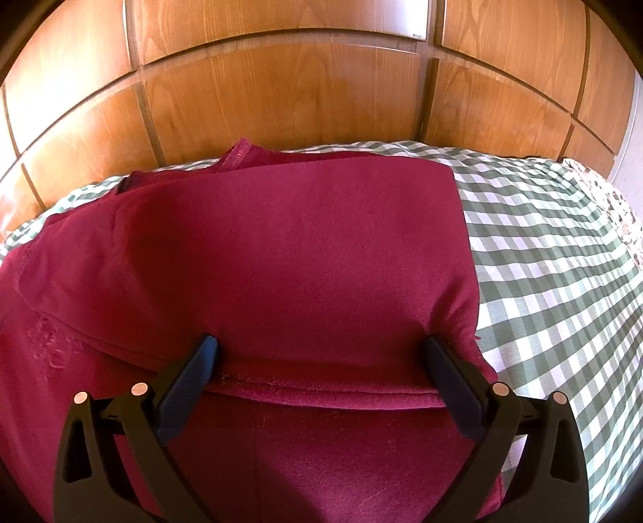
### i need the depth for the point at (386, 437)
8.2 cm

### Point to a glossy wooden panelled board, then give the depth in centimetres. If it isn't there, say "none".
(281, 93), 25.6 cm

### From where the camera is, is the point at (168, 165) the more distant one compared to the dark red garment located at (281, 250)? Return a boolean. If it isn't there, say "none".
true

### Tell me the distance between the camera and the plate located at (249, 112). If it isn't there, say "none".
none

